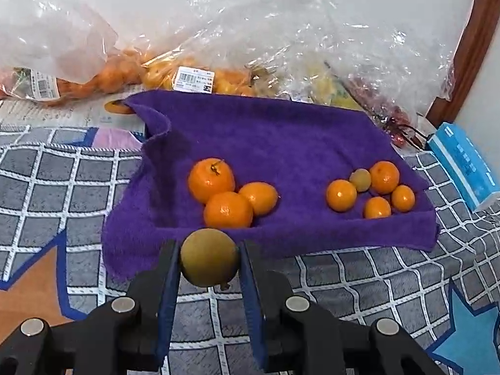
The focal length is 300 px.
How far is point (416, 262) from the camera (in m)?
0.26
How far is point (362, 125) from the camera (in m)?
0.41
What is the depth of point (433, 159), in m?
0.41
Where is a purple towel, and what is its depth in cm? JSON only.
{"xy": [262, 140], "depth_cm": 37.5}
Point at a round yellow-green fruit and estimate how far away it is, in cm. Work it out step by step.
Pixel: (211, 257)
Edge pixels: (210, 228), (210, 287)
Size in pixels = 287 - 228 = 59 px
True size ≈ 2.3 cm
Distance from the camera = focal length × true size / size in pixels = 300 × 2.3 / 59 = 11.7 cm
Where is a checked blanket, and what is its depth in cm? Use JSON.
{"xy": [17, 184], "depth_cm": 25.5}
